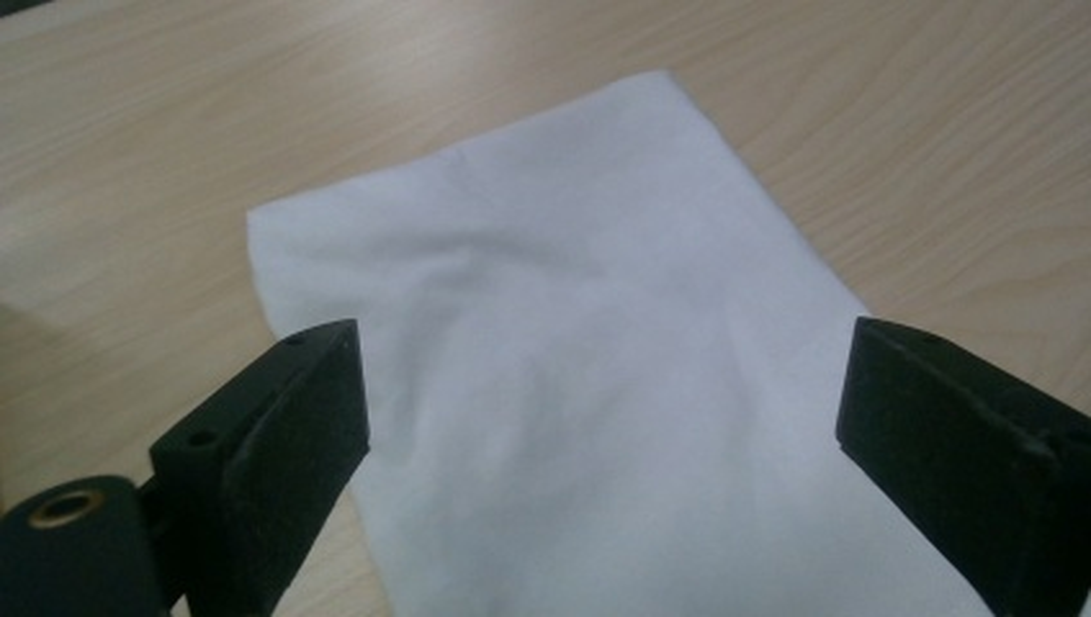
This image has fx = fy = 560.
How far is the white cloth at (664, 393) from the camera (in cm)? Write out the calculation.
Actual size ~ 16.7 cm
Opposite edges: (362, 516), (863, 313)
Size in the image = sqrt((863 - 362)**2 + (516 - 313)**2) = 541 px
Depth = focal length * actual size / size in the image = 560 * 16.7 / 541 = 17.3 cm
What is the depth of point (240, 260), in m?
0.203
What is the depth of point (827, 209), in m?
0.213
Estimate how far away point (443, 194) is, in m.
0.193
